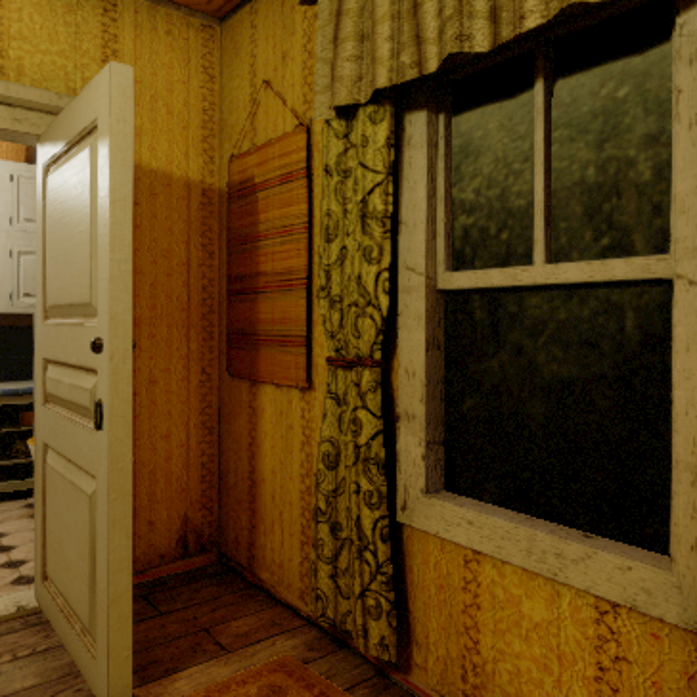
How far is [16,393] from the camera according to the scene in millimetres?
4590

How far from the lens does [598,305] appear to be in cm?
166

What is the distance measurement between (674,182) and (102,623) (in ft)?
7.08

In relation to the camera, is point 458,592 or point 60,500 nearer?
point 458,592

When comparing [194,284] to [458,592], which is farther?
[194,284]

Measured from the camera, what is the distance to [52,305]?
263 centimetres

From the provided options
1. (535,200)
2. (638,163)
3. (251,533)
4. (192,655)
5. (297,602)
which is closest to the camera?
(638,163)

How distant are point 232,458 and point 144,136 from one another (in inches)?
66.3

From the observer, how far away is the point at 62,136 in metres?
2.48

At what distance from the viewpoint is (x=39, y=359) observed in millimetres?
2846

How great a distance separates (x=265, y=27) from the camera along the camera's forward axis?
2.92 meters

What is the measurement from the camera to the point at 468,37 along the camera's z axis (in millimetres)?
1661

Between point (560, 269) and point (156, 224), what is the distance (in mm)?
2163

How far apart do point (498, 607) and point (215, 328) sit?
6.88ft

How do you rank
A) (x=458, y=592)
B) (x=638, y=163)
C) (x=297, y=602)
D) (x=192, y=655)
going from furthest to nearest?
(x=297, y=602) > (x=192, y=655) > (x=458, y=592) > (x=638, y=163)

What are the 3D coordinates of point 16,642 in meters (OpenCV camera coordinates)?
(-1.33, 1.18, 2.62)

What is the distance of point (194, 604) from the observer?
2921mm

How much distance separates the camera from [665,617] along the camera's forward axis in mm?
1410

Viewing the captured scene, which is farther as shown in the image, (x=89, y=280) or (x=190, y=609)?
(x=190, y=609)

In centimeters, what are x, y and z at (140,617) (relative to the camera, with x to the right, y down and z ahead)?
(-90, 117, 280)

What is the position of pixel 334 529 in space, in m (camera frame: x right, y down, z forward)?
(-0.05, 0.68, 2.35)

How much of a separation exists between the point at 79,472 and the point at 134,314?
95cm

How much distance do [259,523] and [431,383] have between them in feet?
4.54
